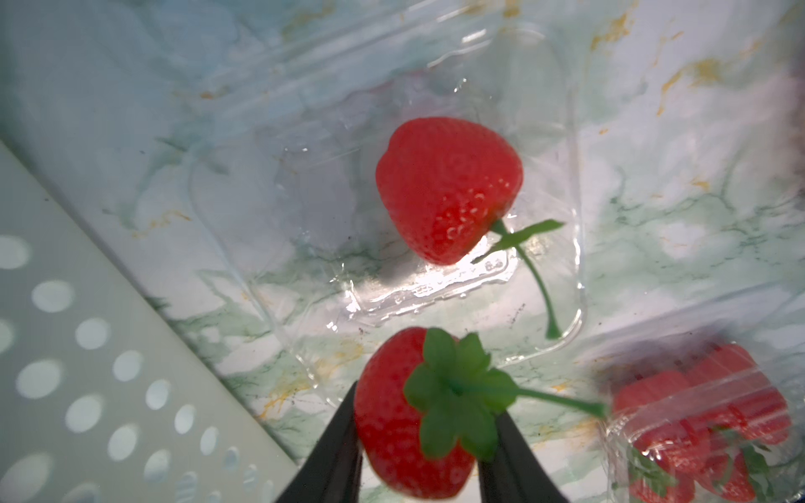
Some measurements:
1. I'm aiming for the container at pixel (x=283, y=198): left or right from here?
left
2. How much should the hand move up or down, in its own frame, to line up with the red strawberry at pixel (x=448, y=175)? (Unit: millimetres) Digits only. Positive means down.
-66
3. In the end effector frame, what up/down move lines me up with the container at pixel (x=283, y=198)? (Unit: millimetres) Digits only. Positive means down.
-53
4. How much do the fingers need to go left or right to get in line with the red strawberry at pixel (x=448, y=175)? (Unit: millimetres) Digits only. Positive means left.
-9
